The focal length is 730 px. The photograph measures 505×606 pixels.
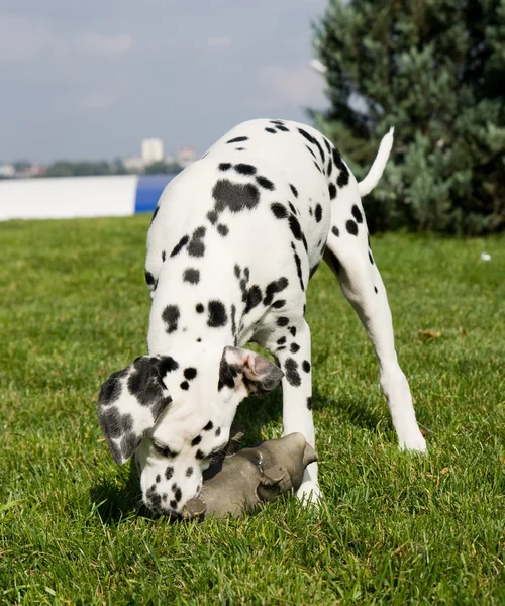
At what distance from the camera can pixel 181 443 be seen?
2.93m

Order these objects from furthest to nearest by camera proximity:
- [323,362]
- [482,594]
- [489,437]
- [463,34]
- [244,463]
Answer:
[463,34]
[323,362]
[489,437]
[244,463]
[482,594]

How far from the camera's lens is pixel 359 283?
4.39m

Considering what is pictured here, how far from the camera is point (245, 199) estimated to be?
3.63 metres

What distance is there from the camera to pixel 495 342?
20.4 ft

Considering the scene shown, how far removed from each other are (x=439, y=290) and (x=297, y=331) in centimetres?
545

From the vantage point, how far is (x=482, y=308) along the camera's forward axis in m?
7.63

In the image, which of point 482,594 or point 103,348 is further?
point 103,348

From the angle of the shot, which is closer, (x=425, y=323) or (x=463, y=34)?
(x=425, y=323)

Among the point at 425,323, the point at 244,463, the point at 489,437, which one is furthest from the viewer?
the point at 425,323

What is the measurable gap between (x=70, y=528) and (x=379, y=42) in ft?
39.5

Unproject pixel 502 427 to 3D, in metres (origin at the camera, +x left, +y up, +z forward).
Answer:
(-1.42, -0.71, 4.14)

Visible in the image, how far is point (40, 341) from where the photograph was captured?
7.04m

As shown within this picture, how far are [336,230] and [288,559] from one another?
212 centimetres

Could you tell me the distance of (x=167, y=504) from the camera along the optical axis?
2992 mm

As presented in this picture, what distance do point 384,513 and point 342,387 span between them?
1.88 metres

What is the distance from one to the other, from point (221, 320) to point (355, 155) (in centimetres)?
1126

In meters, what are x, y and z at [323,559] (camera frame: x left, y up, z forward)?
(-0.28, -1.01, 2.88)

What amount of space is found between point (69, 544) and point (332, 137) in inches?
465

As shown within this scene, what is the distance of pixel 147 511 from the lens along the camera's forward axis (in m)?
3.33

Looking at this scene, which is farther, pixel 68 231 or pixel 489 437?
pixel 68 231

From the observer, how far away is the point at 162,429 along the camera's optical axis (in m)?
2.90

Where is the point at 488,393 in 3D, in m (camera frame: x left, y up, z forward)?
(-1.53, -0.59, 4.75)
